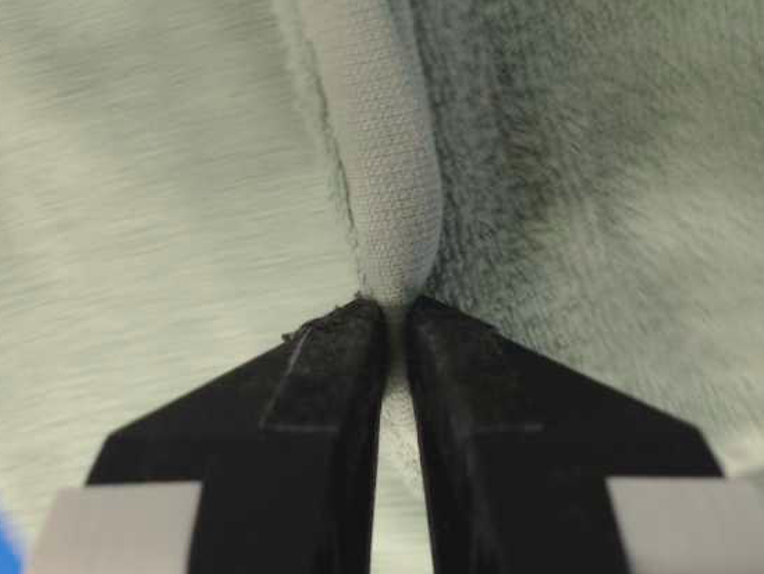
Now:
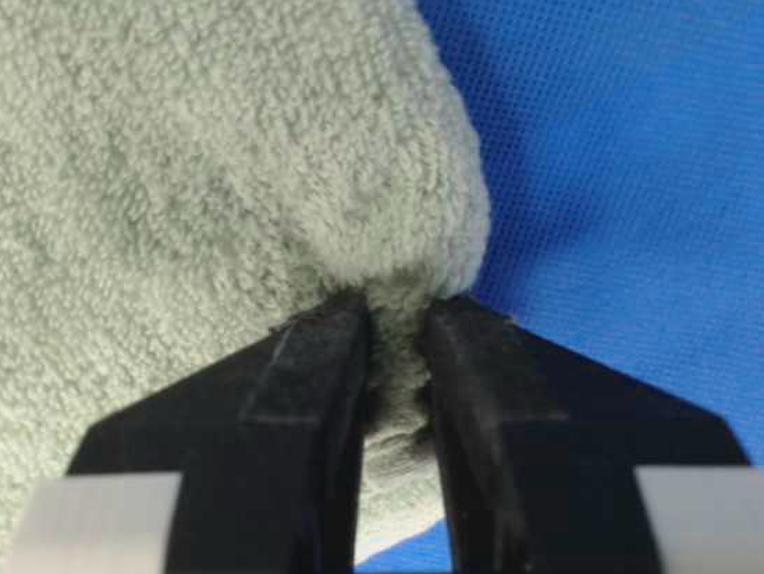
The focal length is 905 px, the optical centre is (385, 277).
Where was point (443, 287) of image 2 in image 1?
moved
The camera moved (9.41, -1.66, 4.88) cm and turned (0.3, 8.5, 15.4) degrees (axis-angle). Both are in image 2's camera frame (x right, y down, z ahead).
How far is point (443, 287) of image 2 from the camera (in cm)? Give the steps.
Same point in image 1: it moved, so can't triangulate
Estimated depth ~ 15.6 cm
